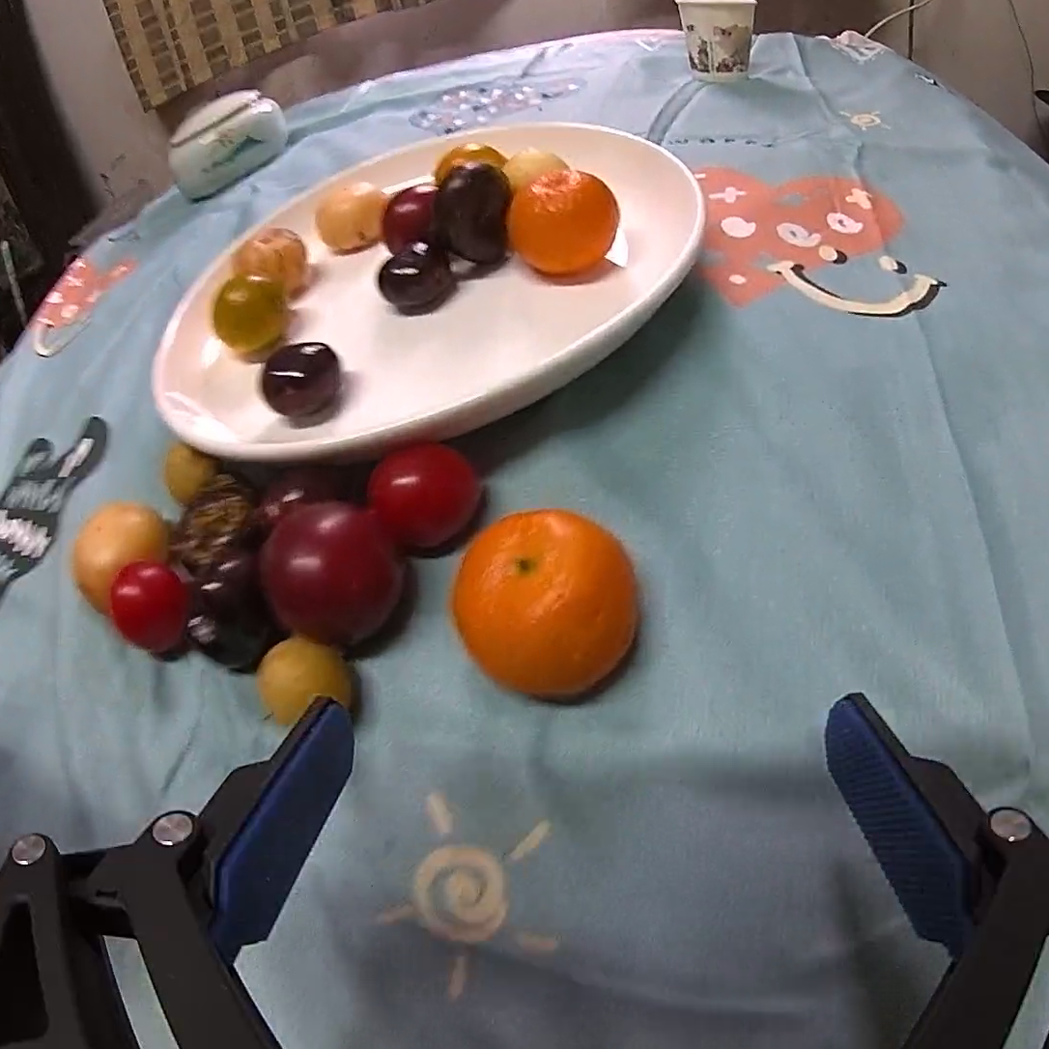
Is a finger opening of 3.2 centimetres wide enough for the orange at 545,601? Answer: no
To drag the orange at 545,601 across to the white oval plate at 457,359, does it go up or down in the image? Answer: up
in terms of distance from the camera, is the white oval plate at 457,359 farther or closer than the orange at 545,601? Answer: farther
